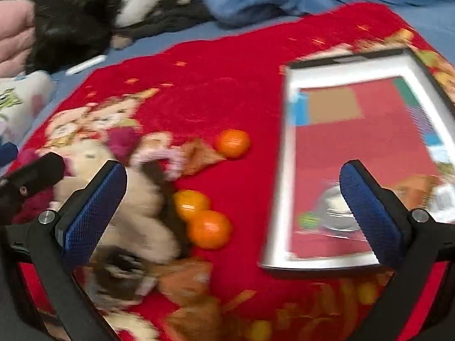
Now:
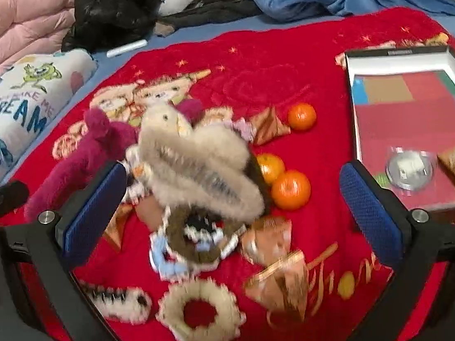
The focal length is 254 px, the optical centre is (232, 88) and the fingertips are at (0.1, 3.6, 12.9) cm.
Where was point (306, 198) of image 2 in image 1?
[225, 238]
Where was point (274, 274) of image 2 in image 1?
[179, 319]
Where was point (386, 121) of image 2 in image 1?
[325, 146]
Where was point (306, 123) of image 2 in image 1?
[239, 150]
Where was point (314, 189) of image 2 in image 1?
[236, 227]
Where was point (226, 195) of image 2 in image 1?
[138, 238]
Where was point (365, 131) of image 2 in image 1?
[301, 159]
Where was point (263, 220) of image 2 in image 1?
[178, 262]
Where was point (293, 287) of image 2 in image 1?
[198, 332]
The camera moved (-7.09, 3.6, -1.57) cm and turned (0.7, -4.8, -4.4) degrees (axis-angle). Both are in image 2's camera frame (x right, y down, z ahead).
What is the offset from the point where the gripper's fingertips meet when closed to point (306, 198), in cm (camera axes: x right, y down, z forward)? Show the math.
Match in image 1: (225, 238)
Lens distortion: too large to triangulate
Depth: about 21.8 cm
Right of the camera: about 7.1 cm
Down from the camera: about 10.5 cm
From the fingertips = (right, down, depth) - fingertips = (7.1, 10.5, 21.8) - (0.1, 3.6, 12.9) = (7.0, 6.9, 8.9) cm
Between the fingers? no
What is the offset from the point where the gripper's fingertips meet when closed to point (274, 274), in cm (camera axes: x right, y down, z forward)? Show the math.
Match in image 1: (179, 319)
Lens distortion: too large to triangulate
Depth: about 14.5 cm
Right of the camera: about 3.0 cm
Down from the camera: about 13.5 cm
From the fingertips = (right, down, depth) - fingertips = (3.0, 13.5, 14.5) - (0.1, 3.6, 12.9) = (2.9, 9.9, 1.6) cm
Between the fingers? no
